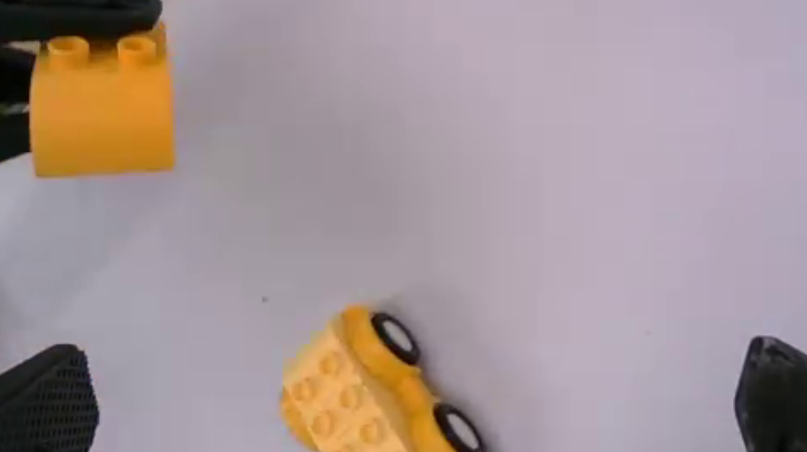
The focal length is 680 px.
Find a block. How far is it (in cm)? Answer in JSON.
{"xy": [100, 95], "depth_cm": 16.3}
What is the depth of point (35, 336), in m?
0.416
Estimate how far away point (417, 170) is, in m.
0.328
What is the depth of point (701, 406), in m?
0.241
